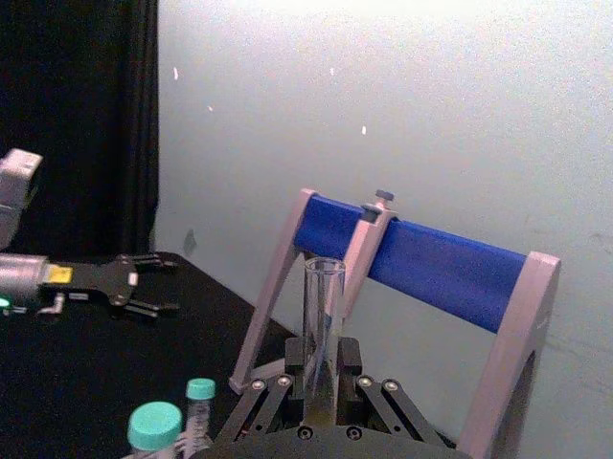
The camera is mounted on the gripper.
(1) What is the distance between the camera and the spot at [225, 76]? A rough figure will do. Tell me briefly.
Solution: The camera is 783 millimeters from the spot at [225, 76].
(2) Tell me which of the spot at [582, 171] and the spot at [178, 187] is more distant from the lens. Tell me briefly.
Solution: It would be the spot at [178, 187].
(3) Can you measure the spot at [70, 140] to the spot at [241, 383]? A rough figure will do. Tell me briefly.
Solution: My estimate is 792 millimeters.
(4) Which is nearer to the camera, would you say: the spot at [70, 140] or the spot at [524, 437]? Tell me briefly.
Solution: The spot at [524, 437] is closer to the camera.
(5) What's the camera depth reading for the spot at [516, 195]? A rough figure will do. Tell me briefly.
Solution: Approximately 401 millimeters.
